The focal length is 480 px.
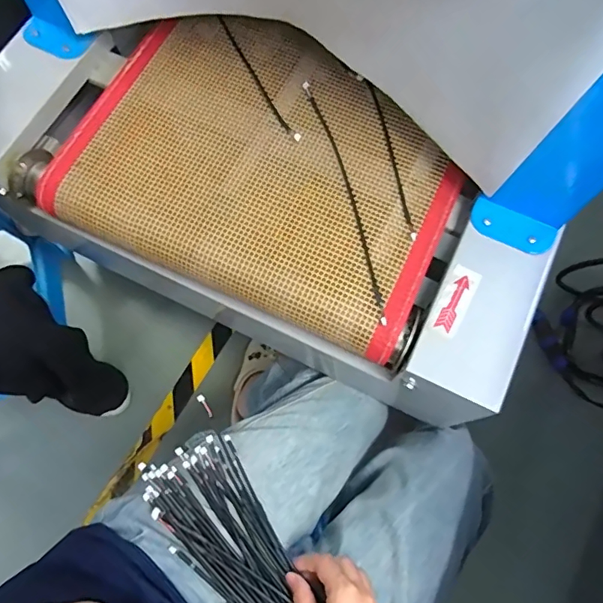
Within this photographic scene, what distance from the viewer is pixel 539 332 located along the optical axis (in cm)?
101.2

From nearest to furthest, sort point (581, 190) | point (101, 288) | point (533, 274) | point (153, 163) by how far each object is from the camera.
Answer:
1. point (581, 190)
2. point (533, 274)
3. point (153, 163)
4. point (101, 288)

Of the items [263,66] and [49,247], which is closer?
[263,66]

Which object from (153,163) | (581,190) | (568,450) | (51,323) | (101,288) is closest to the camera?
(581,190)

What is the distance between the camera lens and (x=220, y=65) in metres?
0.54

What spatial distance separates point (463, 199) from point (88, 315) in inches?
33.96

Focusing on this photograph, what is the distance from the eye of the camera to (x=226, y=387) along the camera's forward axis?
100.0 centimetres

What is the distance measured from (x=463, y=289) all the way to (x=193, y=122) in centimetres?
32.7

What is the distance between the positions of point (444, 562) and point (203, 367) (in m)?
0.66

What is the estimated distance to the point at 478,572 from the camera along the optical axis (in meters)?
0.97

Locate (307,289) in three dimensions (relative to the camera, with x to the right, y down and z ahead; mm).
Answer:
(6, -11, 472)

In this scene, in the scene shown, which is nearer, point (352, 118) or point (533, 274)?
point (533, 274)

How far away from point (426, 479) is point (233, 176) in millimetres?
376

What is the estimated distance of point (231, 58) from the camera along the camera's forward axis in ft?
1.77

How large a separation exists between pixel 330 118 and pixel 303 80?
2.22 inches

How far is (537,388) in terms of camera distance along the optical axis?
1.02 meters

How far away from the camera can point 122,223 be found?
1.613ft

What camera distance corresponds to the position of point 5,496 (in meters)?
1.06

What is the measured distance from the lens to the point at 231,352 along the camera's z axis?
3.373 ft

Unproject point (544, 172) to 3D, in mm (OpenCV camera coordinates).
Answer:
(205, -109, 407)

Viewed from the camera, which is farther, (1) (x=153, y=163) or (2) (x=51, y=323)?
(2) (x=51, y=323)

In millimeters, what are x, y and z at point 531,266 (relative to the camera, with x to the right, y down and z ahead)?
(214, -33, 450)

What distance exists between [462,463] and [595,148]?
33.9cm
